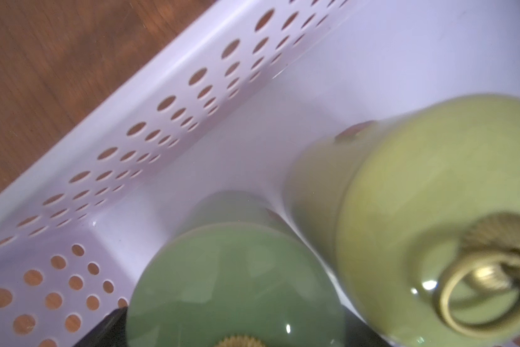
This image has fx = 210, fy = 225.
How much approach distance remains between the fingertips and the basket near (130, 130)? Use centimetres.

2 centimetres

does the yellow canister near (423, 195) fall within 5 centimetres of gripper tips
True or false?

false

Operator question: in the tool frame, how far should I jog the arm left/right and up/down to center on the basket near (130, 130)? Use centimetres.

4 centimetres to the left, 7 centimetres up

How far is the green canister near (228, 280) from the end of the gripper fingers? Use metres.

0.04 metres

